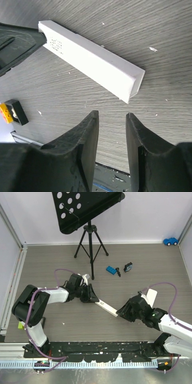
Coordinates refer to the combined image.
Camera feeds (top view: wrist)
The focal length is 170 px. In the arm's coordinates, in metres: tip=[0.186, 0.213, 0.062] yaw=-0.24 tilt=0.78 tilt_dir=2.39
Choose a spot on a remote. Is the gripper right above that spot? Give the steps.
Remote: at (93, 60)
Spot straight below the gripper: (144, 93)
Offset right in the picture ≈ -0.048 m
Offset up in the picture ≈ 0.032 m
Picture right, in the arm's axes = (cos(yaw), sin(yaw)) = (cos(-0.24), sin(-0.24)) = (0.971, -0.238)
Picture up, in the arm's axes = (-sin(yaw), cos(yaw)) = (0.238, 0.971)
Move = offset right * picture right + offset up * picture up = -0.048 * (0.971, -0.238) + 0.032 * (0.238, 0.971) = (-0.039, 0.042) m
Target = tip + move = (0.186, 0.213) + (-0.039, 0.042) = (0.147, 0.255) m
Distance to move = sqrt((-0.039)^2 + 0.042^2) = 0.057 m
Lined up (within 0.02 m)? 0.057 >= 0.02, so no
